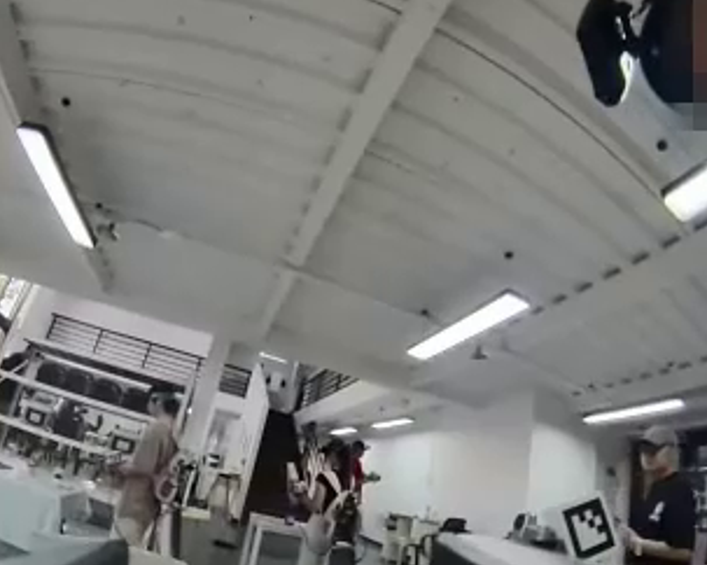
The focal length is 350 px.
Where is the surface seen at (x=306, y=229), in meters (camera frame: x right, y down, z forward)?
(-0.295, -0.346, 2.311)

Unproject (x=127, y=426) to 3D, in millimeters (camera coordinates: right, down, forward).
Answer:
(-2129, 1289, 2661)

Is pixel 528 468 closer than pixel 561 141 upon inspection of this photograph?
No

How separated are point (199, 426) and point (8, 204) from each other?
3.057 m

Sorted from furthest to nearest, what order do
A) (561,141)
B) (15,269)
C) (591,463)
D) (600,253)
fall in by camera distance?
1. (591,463)
2. (15,269)
3. (600,253)
4. (561,141)

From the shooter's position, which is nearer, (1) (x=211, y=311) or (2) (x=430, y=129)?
(2) (x=430, y=129)

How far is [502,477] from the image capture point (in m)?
3.908

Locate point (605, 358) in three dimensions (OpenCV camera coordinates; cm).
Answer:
(267.4, 65.2, 337.2)

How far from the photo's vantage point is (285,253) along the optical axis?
9.447 feet

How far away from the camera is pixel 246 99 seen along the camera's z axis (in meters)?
1.776

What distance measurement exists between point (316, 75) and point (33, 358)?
350.3cm

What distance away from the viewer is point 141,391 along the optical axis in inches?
111.43

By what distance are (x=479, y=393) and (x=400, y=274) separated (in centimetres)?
285.5

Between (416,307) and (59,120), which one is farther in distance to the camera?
(416,307)

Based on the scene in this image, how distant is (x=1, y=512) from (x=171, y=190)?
8.756 feet

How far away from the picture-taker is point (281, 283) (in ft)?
9.769

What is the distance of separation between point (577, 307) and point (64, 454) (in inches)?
185.03

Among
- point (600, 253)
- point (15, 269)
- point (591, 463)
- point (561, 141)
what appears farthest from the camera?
point (591, 463)

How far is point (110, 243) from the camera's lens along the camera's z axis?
2985 millimetres

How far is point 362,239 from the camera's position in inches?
103.25

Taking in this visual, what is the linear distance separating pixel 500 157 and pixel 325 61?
0.992 meters

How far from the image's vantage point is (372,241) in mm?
2622

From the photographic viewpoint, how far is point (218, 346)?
12.318 feet
